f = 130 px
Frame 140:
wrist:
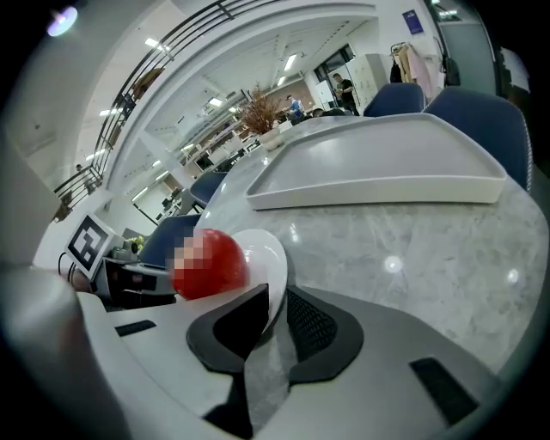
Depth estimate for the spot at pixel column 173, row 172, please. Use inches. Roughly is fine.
Approximately 87 inches.
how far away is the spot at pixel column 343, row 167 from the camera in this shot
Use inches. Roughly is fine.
Somewhere near 7 inches.
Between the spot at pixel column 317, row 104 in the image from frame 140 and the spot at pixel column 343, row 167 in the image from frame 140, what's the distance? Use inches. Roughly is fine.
Roughly 290 inches in a straight line.
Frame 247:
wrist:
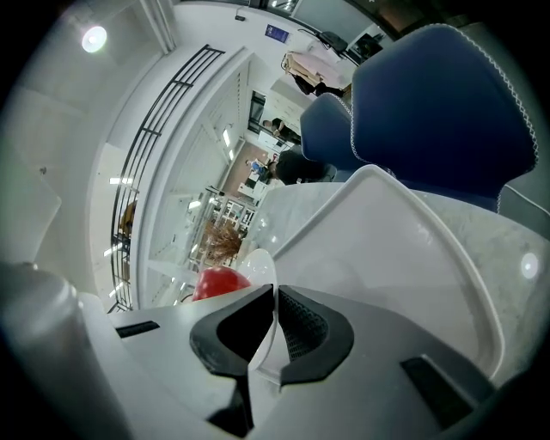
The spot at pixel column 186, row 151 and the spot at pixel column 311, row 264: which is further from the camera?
The spot at pixel column 186, row 151, it's more distant.
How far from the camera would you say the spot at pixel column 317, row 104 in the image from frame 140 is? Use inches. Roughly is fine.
It's roughly 187 inches from the lens.
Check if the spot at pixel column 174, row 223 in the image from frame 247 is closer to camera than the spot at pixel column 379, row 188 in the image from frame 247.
Nope.
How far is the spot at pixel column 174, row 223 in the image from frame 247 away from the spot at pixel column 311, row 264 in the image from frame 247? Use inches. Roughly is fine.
Close to 179 inches.
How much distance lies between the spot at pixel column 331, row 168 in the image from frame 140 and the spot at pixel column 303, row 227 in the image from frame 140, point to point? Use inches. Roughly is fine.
I get 4 inches.
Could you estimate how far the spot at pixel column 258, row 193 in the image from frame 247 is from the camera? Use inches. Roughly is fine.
Roughly 197 inches.
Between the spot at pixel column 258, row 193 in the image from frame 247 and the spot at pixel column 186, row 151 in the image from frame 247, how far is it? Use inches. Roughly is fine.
About 119 inches.
